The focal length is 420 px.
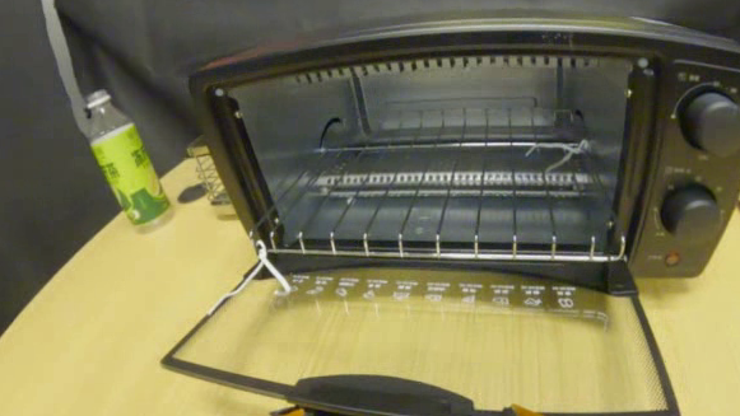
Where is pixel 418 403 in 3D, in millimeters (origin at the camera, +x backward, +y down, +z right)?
(-159, 96, 20)

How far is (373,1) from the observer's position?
0.514m

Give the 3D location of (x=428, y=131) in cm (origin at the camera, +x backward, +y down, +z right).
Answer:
(-43.0, -9.3, 6.0)

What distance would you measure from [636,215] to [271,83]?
22.9 cm

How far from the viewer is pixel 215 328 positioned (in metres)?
0.295

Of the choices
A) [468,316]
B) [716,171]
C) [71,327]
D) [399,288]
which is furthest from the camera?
[71,327]

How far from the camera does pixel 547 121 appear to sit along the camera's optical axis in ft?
1.237

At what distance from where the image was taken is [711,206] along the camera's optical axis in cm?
17.4

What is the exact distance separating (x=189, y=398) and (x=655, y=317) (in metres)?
0.318

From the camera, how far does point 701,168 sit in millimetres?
171

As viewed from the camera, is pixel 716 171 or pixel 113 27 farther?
pixel 113 27

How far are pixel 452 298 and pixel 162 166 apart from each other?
2.262 ft

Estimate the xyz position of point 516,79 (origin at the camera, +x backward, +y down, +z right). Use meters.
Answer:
(-0.371, -0.148, 0.137)

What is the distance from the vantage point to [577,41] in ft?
0.543

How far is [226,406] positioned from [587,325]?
9.39 inches

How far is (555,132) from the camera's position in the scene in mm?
368

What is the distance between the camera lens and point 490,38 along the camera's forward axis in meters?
0.179

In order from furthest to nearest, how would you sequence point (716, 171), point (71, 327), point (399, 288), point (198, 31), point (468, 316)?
point (198, 31) > point (71, 327) > point (399, 288) > point (468, 316) > point (716, 171)

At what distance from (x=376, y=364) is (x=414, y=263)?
0.094 meters

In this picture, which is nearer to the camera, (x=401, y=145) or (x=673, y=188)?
(x=673, y=188)

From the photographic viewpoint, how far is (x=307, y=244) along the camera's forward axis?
0.313 meters

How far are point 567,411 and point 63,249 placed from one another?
868 millimetres

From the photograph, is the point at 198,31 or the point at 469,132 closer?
the point at 469,132
